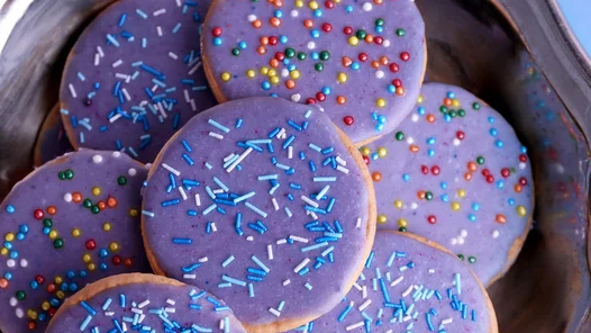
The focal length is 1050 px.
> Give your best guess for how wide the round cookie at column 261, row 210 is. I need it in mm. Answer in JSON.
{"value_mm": 63}
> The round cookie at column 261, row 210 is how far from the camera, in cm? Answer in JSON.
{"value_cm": 28.6}
